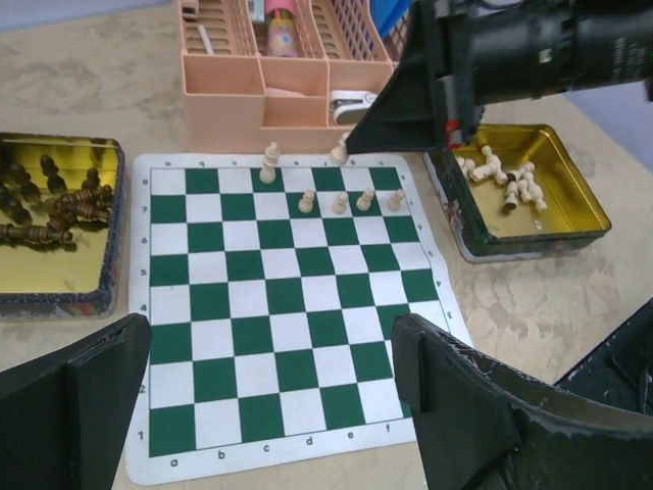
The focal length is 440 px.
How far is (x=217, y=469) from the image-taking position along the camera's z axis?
1.126 ft

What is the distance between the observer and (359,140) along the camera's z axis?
1.120 ft

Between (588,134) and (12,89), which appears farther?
(588,134)

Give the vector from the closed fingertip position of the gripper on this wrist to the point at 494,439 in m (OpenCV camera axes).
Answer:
(0.047, 0.009, -0.067)

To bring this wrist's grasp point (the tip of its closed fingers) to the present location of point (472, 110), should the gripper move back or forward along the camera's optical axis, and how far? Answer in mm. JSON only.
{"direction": "forward", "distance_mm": 141}

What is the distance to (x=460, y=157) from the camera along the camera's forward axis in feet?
1.883

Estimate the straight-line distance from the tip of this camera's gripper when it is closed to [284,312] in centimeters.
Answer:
28.2

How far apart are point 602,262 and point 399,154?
0.286m

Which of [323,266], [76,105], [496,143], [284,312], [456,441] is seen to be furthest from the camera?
[496,143]

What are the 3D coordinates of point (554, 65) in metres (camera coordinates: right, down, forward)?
(0.134, -0.106, 0.266)

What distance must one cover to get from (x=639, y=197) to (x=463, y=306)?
1.210ft

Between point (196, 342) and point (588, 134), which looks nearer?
point (196, 342)

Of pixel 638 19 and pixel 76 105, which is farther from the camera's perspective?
pixel 76 105

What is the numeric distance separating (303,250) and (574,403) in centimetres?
39.6

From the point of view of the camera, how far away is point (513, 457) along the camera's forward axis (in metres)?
0.074

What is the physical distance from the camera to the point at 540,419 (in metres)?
0.067

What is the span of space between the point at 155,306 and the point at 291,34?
39.5cm

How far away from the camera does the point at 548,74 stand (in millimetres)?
271

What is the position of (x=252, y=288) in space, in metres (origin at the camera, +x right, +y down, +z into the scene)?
(-0.074, 0.043, 0.430)

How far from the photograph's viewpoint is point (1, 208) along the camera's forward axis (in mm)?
405

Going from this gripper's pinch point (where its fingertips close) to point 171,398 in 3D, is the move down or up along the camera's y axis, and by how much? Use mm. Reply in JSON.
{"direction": "down", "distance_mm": 104}

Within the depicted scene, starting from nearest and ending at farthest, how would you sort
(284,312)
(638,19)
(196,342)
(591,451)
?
(591,451) → (638,19) → (196,342) → (284,312)

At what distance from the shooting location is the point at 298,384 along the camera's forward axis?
1.291 feet

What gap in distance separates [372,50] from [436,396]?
1.777ft

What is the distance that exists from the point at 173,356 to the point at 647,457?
0.378m

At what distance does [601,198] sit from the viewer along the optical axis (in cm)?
62.8

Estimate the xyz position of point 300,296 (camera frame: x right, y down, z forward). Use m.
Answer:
(-0.027, 0.052, 0.439)
